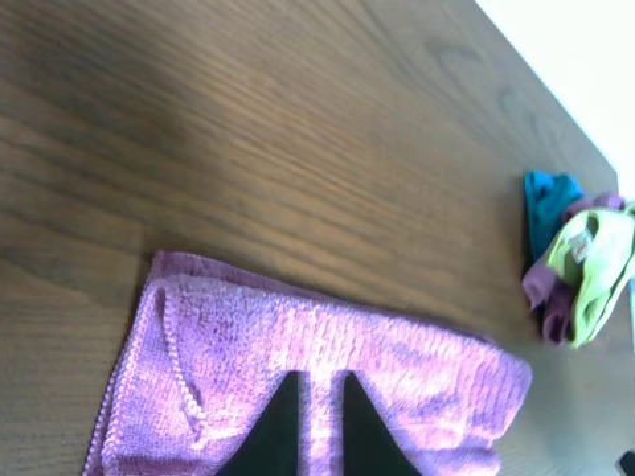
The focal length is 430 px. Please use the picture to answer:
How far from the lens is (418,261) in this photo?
32.6 centimetres

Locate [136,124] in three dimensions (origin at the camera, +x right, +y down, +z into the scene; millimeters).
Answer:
(-77, -48, 183)

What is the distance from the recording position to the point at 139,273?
0.178 m

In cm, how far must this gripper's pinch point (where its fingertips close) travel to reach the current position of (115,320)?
10.8

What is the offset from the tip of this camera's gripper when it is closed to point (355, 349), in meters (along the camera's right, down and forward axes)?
(0.023, 0.031, 0.153)

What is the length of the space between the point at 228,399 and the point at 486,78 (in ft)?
1.352

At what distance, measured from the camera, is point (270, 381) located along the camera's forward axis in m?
0.211

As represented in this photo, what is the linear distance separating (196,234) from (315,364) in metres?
0.094

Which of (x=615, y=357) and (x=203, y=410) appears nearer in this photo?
(x=203, y=410)

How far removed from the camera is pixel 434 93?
368 millimetres

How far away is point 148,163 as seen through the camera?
18.5cm

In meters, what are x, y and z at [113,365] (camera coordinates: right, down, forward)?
(-0.080, 0.050, 0.166)

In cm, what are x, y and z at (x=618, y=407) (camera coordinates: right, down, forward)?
(48.7, 27.6, 68.9)

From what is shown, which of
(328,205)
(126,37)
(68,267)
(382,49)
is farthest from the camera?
(382,49)

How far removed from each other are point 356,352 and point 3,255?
0.177 metres

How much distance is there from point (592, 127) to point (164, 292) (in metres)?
0.799

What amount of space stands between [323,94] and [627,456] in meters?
0.326

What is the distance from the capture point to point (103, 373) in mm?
164

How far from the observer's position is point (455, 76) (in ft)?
1.310

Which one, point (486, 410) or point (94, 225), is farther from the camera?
point (486, 410)

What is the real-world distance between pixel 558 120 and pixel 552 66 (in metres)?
0.080

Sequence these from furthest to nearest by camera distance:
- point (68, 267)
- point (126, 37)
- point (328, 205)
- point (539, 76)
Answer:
point (539, 76) > point (328, 205) > point (126, 37) > point (68, 267)

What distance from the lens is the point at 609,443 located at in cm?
63.2

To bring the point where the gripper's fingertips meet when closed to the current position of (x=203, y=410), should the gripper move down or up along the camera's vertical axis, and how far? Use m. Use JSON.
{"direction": "down", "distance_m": 0.042}

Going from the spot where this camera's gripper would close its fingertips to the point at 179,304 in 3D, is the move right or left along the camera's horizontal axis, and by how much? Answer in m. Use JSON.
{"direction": "left", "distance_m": 0.057}

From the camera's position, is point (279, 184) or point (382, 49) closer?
point (279, 184)

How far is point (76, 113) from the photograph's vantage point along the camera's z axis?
0.545 feet
